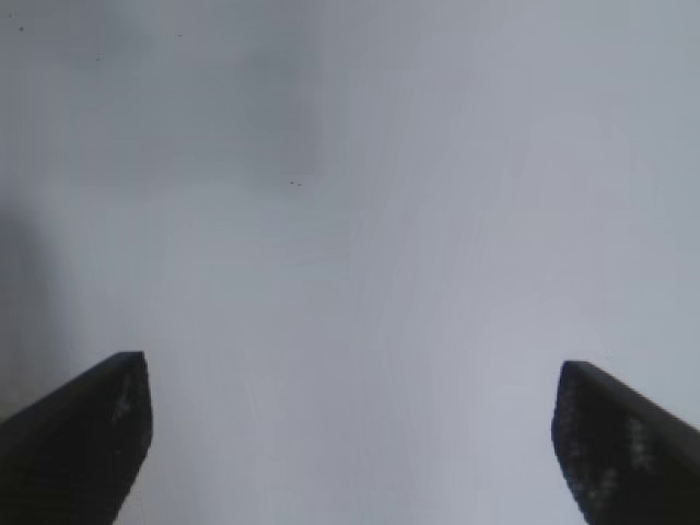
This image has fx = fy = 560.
what depth is the surface at (62, 360) at
a: 10.9 in
b: 35.6 in
c: 24.0 in
d: 16.2 in
a
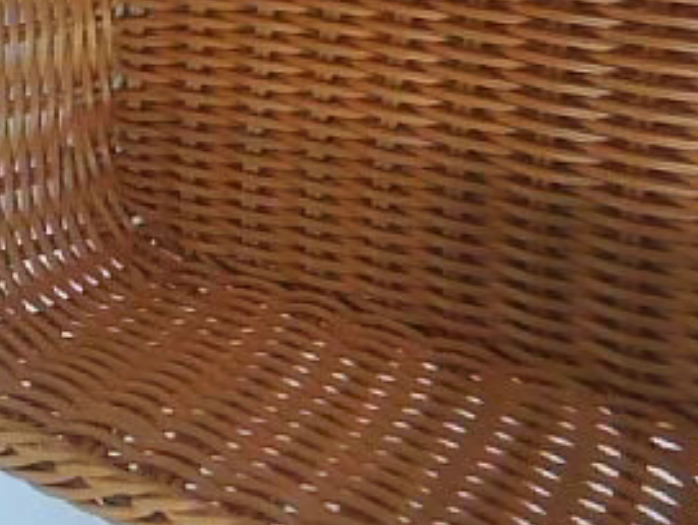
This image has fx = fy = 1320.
what depth is the surface at (593, 256) at
a: 5.9 in
b: 12.1 in
b
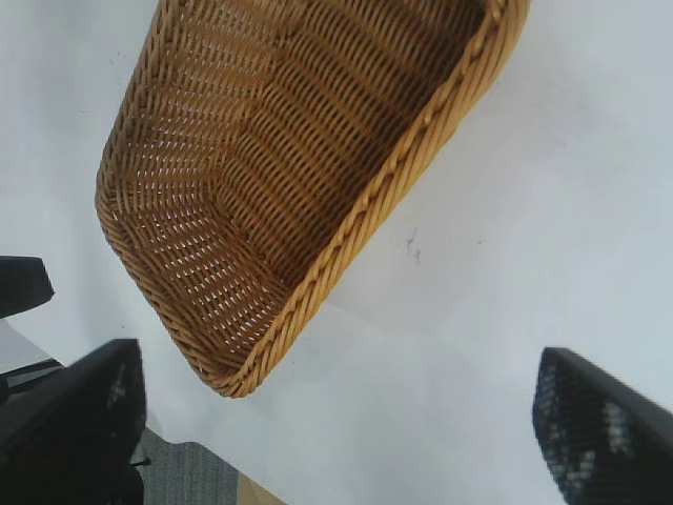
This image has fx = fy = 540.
what depth is the surface at (354, 402) at
a: 15.1 in
b: 10.7 in
c: 21.4 in
a
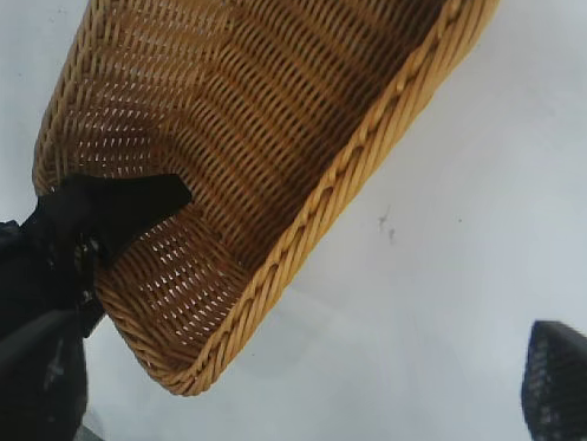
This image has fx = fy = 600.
what depth is the surface at (161, 298) at
a: 14.0 in
b: 98.8 in
c: 51.5 in
d: 26.8 in
a
